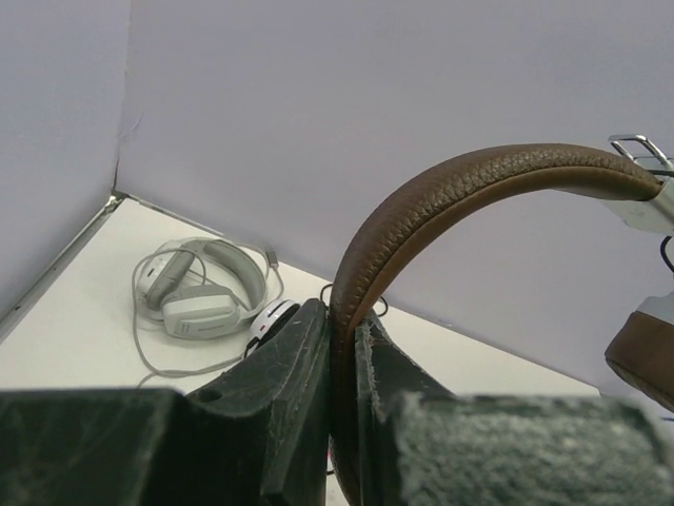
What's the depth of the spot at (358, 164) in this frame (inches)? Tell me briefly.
The range from the camera to the spot at (358, 164) is 29.4 in.
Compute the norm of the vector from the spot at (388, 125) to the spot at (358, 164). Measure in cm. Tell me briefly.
The straight-line distance between the spot at (388, 125) and the spot at (358, 164) is 8.5 cm.
